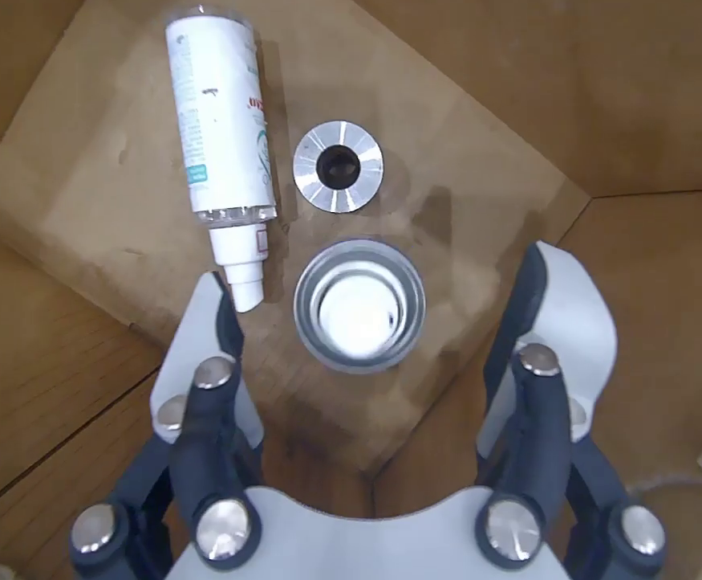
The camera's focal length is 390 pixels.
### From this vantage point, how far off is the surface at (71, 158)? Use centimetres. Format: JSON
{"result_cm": 21.4}

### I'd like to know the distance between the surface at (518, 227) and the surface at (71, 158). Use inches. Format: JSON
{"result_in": 10.0}

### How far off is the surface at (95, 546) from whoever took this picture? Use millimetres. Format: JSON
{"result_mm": 73}

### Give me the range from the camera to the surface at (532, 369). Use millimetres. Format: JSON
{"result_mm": 81}

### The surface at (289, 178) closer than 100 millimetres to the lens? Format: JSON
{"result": false}

